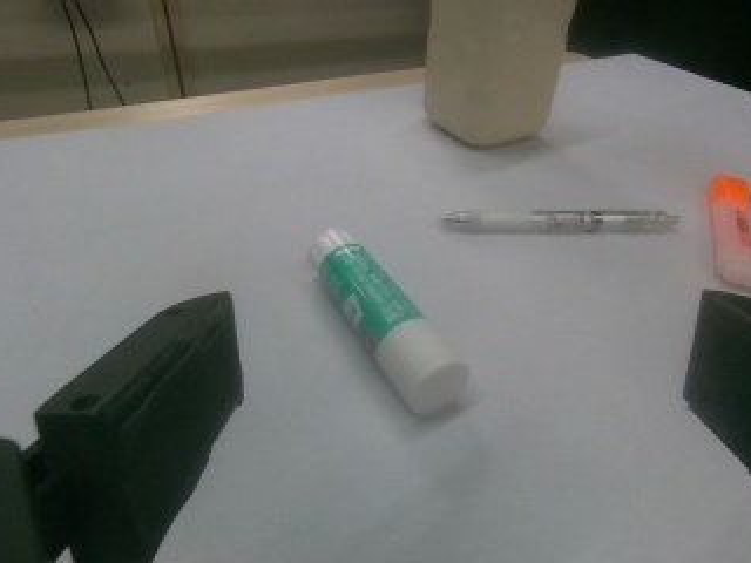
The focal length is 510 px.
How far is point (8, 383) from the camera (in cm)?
18.7
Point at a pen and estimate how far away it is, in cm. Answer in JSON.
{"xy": [564, 221], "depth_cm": 29.6}
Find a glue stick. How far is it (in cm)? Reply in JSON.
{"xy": [425, 369], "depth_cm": 17.8}
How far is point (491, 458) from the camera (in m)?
0.179
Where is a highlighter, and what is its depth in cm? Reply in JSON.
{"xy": [742, 263], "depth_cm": 26.9}
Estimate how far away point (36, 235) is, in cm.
25.8
